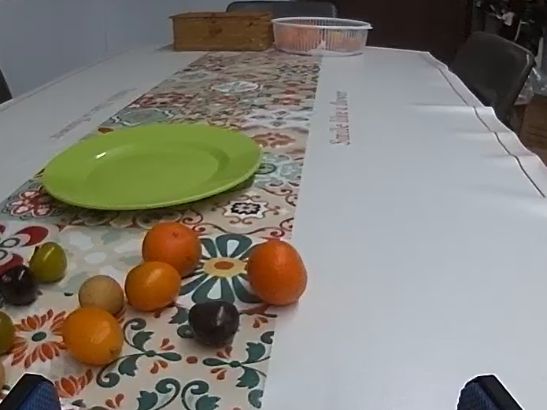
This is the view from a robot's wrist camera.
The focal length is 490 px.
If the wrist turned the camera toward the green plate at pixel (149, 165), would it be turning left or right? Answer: Left.
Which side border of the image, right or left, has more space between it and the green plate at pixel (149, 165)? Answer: Right.
